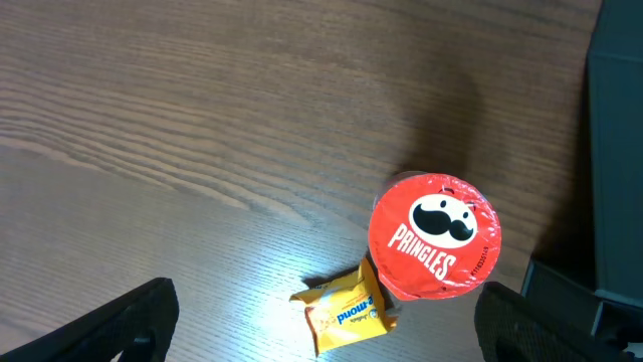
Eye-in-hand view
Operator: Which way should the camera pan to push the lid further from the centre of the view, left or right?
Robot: left
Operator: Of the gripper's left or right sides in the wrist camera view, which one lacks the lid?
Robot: left
